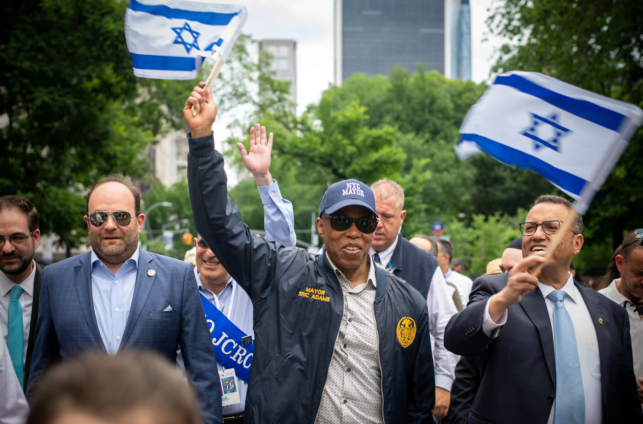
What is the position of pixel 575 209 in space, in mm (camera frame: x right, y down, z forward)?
(1313, -12, 2889)

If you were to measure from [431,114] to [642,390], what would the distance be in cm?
4098

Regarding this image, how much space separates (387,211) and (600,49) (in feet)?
34.9

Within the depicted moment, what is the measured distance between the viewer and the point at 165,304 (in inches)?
128

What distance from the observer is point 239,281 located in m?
3.06

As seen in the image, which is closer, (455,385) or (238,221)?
(238,221)

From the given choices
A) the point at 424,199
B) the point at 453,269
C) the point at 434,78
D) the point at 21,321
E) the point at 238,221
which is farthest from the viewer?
the point at 434,78

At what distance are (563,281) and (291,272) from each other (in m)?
1.61

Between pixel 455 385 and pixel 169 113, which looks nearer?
pixel 455 385

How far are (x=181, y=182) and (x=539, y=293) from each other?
181 ft

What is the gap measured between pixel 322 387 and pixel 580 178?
177 centimetres

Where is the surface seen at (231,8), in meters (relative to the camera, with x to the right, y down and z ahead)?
(-0.60, -1.36, 3.72)

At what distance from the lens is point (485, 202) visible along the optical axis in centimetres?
3844

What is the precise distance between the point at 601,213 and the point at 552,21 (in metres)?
6.68

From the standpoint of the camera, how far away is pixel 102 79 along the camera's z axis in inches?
604

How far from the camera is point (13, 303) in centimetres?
362

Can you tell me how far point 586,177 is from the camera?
9.85ft

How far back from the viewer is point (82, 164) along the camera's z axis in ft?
55.4

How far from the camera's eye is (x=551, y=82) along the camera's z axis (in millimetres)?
3111

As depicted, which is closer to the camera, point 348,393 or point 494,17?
point 348,393

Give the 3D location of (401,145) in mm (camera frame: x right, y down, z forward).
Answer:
(5330, -4430, 37312)

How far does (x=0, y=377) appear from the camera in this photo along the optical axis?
2770 mm

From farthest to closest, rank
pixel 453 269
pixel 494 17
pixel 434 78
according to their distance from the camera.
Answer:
pixel 434 78
pixel 494 17
pixel 453 269
